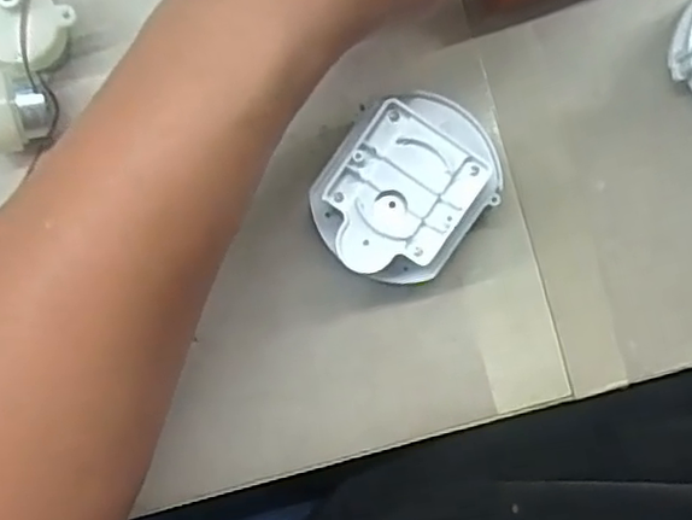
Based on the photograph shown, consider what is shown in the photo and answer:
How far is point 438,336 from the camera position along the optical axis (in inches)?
12.56

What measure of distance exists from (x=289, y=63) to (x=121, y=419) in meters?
0.118

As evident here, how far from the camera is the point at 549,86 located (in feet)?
1.034

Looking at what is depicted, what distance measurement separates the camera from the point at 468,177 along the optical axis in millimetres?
273

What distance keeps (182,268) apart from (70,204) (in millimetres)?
36

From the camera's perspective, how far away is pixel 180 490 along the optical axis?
31.9 centimetres

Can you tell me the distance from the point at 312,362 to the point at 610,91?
0.161 m

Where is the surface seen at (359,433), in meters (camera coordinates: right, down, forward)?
(0.006, 0.073, 0.318)

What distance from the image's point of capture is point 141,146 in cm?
20.6

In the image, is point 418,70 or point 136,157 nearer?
point 136,157

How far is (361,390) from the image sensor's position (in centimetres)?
31.9

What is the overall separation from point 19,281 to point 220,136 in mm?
70

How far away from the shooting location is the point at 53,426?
0.719 feet

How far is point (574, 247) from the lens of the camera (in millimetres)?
317

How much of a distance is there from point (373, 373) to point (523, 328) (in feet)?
0.211

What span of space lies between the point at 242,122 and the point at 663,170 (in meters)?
0.188

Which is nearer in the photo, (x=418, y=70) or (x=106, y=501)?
(x=106, y=501)

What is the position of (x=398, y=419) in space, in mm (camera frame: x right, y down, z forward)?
(22, 67, 319)

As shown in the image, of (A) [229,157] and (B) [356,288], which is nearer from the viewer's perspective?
(A) [229,157]

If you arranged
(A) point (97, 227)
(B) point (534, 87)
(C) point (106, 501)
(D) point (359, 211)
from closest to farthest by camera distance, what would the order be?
1. (A) point (97, 227)
2. (C) point (106, 501)
3. (D) point (359, 211)
4. (B) point (534, 87)

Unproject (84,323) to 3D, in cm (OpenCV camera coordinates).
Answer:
(-7.4, 1.8, 21.3)

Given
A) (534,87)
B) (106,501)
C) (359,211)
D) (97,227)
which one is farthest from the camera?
(534,87)

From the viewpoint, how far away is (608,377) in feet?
1.035
